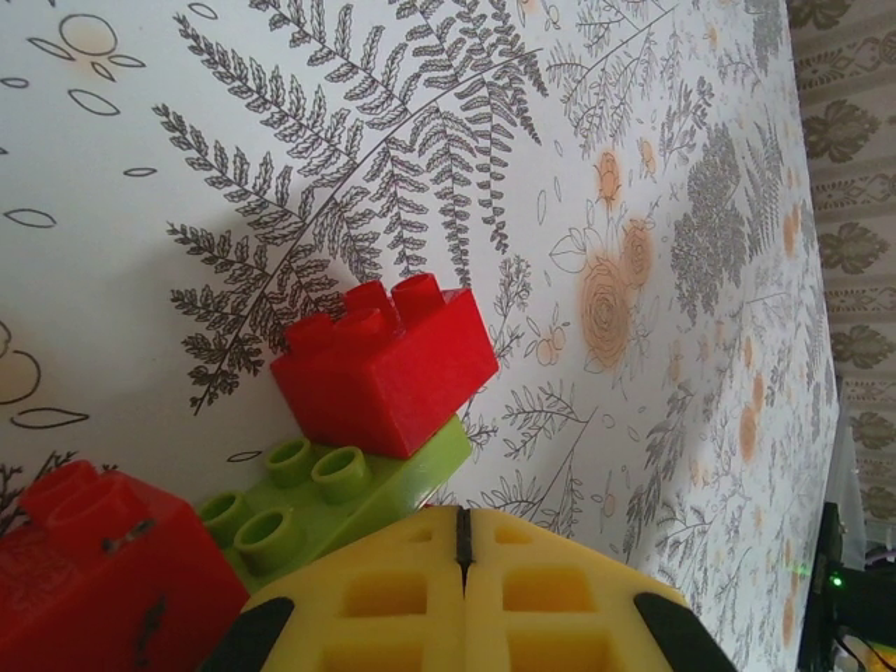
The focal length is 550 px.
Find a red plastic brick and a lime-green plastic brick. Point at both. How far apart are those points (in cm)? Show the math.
Red plastic brick: at (385, 371), depth ≈ 9.1 cm
Lime-green plastic brick: at (336, 497), depth ≈ 8.9 cm
Gap in the image plane ≈ 2.2 cm
Depth gap = 9.1 - 8.9 = 0.2 cm
Straight-line distance = √(gap in the image plane² + depth gap²) = √(2.2² + 0.2²) = 2.2 cm
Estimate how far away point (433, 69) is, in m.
0.149
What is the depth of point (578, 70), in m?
0.209
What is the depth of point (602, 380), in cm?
21.7
